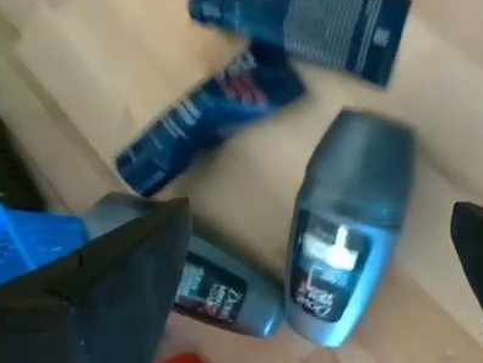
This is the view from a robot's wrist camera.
Input: From the camera's view, which way should the dark grey bottle @ <229, 296> not be slid if it is meant to get closer to the grey roll-on bottle @ <352, 198> sideways: right or left?
Output: left
Input: When the wrist drifts left in the image from above the dark grey bottle @ <229, 296>, is it going toward or away from the grey roll-on bottle @ <352, 198>?
Output: away from
Input: Working up from the photo's lower edge, would the dark grey bottle @ <229, 296> be met sooner than the grey roll-on bottle @ <352, 198>?
Output: yes
